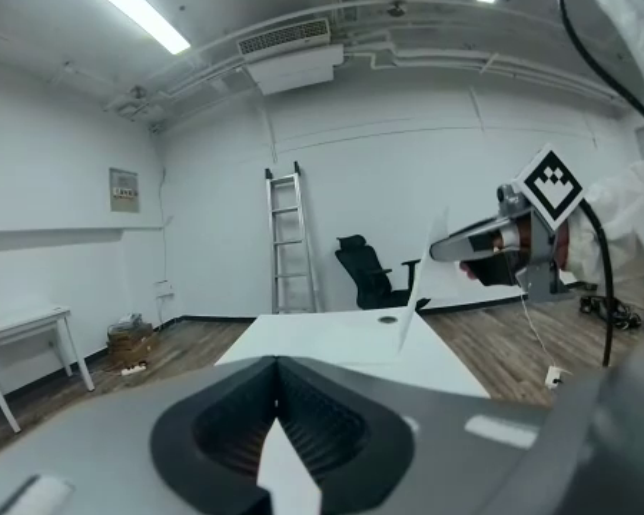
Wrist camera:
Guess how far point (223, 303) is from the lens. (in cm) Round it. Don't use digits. Two hundred forty-four centimetres.
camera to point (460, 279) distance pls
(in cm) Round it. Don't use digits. Two hundred thirty centimetres.
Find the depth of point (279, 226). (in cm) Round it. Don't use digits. Two hundred thirty-one centimetres.
